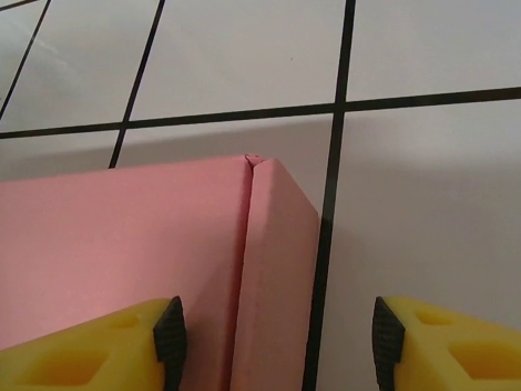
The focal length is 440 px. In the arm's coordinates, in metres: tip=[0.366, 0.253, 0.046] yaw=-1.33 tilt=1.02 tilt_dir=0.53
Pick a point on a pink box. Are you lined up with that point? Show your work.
Pink box: pixel (21, 260)
Going straight down, the gripper lands at: (278, 322)
Error right in the picture ≈ -0.079 m
Error up in the picture ≈ 0.021 m
Picture right, in the arm's axes = (cos(yaw), sin(yaw)) = (cos(-1.33), sin(-1.33)) = (0.238, -0.971)
Picture up, in the arm's axes = (-sin(yaw), cos(yaw)) = (0.971, 0.238)
Move = error right * picture right + error up * picture up = -0.079 * (0.238, -0.971) + 0.021 * (0.971, 0.238) = (0.002, 0.082) m
Target = tip + move = (0.366, 0.253) + (0.002, 0.082) = (0.368, 0.335) m
Length of the move = sqrt(0.002^2 + 0.082^2) = 0.082 m
Lined up (within 0.02 m)? 0.082 >= 0.02, so no
